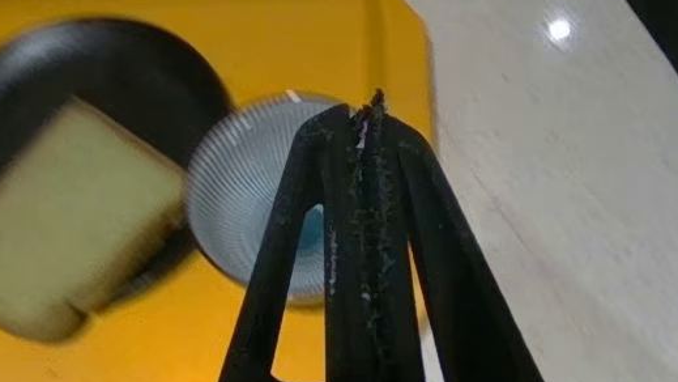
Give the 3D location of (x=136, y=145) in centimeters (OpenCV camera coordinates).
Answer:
(-12.3, -2.7, 49.7)

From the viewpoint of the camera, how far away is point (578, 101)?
0.53 m

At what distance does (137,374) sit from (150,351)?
15mm

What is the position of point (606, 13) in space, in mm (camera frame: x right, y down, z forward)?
(170, -114, 552)

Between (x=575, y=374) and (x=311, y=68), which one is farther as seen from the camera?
(x=311, y=68)

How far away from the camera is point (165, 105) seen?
52.3cm

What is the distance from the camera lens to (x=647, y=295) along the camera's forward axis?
47.6 cm

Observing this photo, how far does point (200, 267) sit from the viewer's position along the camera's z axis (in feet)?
1.60

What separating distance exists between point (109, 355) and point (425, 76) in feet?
0.81

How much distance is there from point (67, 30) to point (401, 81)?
0.740 ft

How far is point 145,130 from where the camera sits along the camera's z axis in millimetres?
518

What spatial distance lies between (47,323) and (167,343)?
6.7 cm

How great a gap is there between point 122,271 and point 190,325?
0.05 meters

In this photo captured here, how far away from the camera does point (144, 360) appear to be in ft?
1.53

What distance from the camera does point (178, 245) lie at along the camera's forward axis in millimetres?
489

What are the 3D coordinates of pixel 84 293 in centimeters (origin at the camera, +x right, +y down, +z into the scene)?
(-14.2, 5.7, 45.6)

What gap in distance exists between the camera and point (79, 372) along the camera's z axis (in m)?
0.47

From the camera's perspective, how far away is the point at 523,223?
1.628ft

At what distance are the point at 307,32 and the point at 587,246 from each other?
225mm
